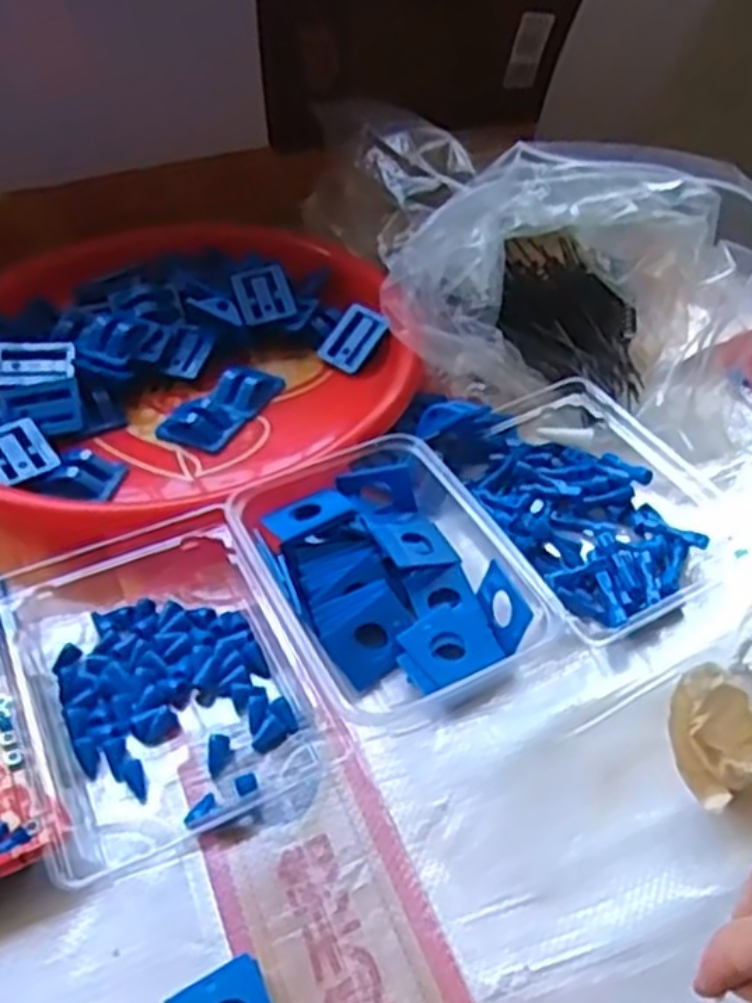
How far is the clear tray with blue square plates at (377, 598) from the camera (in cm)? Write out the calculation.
Edge pixels: (330, 455), (470, 700)
True size ≈ 14.1 cm
Size in pixels = √((470 - 330)² + (700 - 455)²) = 282 px
Focal length ≈ 940 px
Distance from the camera = focal length × true size / size in pixels = 940 × 14.1 / 282 = 47.0 cm
